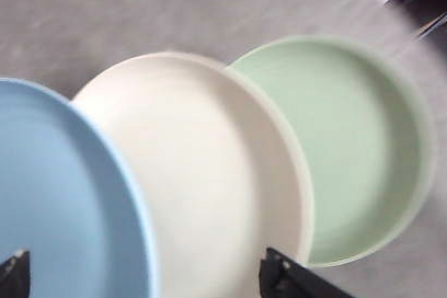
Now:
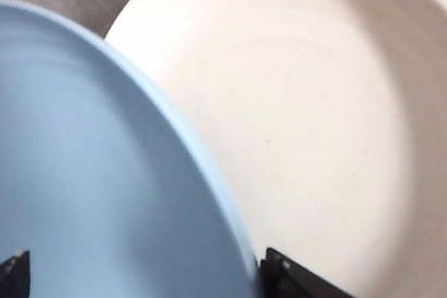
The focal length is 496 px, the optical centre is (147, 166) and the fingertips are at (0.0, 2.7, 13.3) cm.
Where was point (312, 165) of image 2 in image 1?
[199, 198]
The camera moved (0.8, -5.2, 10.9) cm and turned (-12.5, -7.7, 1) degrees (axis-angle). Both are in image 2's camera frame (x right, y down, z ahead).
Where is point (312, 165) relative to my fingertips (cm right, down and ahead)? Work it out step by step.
Match in image 1: (199, 198)
Lens distortion: small
With the camera's turn undone = (199, 198) rotated by (12.5, 7.7, -1) degrees = (269, 87)
Shift in y = 87 - 165 = -78 px
Pixels from centre = 87 - 166 = -79 px
Depth = (focal length × move down - pixels from centre × move ahead) / shift = (496 × (-5.2) - (-79) × 10.9) / (-78) = (-2579.2 - (-861.1)) / (-78) = -1718.1 / (-78) = 22.0 cm
Right of the camera = (x - centre x) × depth / focal length = (312 - 147) × 22.0 / 496 = 7.3 cm
Down from the camera = (y - centre y) × depth / focal length = (165 - 166) × 22.0 / 496 = 0.0 cm
Offset = (right, down, depth) - fingertips = (7.3, 0.0, 22.0) - (0.0, 2.7, 13.3) = (7.3, -2.7, 8.7) cm
Between the fingers? no
